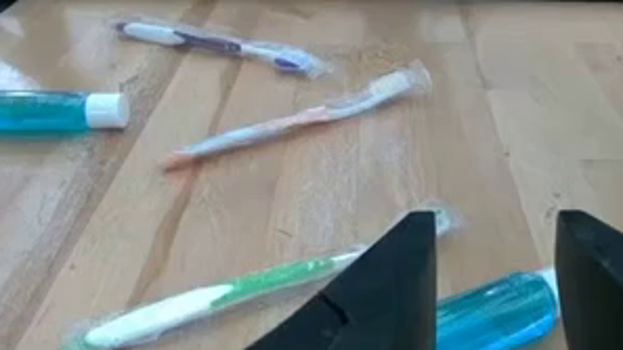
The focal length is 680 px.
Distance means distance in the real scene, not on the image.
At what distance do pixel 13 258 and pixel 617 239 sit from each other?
0.329 metres

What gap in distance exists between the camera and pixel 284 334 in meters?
0.069

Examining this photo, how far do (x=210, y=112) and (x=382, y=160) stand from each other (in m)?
0.131

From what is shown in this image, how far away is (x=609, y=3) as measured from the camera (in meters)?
0.660

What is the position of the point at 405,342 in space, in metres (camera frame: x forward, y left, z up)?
(0.071, -0.010, -0.017)

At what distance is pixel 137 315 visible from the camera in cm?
31.4

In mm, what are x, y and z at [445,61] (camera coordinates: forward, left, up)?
(541, -109, 92)

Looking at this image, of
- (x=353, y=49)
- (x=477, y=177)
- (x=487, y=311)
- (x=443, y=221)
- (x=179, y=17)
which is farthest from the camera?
(x=179, y=17)

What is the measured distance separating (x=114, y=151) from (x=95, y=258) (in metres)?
0.101

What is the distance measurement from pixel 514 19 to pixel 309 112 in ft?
0.887

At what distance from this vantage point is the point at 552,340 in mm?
293

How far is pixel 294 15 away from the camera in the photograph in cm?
63.9

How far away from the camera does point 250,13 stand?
2.098 feet

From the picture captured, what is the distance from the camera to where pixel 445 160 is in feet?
1.375

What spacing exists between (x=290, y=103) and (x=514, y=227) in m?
0.195

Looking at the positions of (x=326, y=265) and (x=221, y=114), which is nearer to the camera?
(x=326, y=265)

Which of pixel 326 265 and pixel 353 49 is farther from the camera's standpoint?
pixel 353 49

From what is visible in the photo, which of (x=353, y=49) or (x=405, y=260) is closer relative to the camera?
(x=405, y=260)

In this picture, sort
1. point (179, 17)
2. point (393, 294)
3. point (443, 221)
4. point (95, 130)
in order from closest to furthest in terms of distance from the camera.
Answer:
1. point (393, 294)
2. point (443, 221)
3. point (95, 130)
4. point (179, 17)

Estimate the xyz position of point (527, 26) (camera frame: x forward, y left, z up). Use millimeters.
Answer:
(606, -201, 139)

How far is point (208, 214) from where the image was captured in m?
0.383

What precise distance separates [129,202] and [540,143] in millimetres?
252

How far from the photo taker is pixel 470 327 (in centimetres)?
28.4
